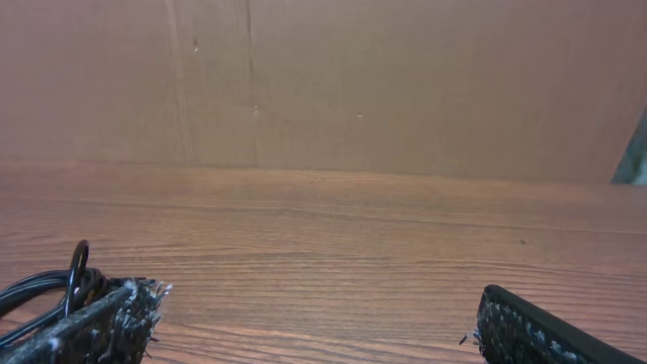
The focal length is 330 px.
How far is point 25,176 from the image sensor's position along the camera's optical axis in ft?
1.99

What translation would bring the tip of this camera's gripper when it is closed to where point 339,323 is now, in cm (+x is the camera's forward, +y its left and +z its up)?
(22.0, -1.8, -10.2)

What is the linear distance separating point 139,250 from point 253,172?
261 millimetres

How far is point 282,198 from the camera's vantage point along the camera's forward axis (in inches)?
21.19

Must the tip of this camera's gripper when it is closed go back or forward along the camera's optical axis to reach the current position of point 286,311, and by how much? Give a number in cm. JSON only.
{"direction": "forward", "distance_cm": 23.1}

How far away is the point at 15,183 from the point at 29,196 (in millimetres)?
83

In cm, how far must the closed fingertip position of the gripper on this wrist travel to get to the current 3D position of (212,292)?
29.0

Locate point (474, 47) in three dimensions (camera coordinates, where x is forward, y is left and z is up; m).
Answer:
(0.531, -0.251, 0.218)

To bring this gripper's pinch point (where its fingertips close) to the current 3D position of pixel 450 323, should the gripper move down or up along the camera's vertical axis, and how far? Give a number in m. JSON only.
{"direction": "down", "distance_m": 0.103}

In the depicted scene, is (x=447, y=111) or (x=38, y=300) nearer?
(x=38, y=300)

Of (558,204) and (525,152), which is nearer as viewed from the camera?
(558,204)

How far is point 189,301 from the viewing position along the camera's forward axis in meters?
0.34

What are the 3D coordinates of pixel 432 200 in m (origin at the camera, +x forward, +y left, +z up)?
(0.535, -0.182, -0.033)

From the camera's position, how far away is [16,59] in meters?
0.61

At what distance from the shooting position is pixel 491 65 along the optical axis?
54.1 centimetres

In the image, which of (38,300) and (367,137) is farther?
(367,137)

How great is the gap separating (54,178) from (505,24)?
82.7cm

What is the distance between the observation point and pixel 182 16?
1.816 ft

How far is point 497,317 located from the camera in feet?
0.28

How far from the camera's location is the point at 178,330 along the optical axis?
0.30 meters

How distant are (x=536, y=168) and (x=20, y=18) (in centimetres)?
97.2

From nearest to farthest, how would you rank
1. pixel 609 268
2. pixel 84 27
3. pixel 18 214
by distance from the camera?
1. pixel 609 268
2. pixel 18 214
3. pixel 84 27

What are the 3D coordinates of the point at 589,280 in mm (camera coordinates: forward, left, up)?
(369, -306, -114)

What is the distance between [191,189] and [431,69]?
0.46m

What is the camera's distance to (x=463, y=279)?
0.37 m

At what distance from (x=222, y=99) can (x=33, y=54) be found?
0.36 m

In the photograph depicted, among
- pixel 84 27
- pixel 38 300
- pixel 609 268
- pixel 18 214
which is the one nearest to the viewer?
pixel 38 300
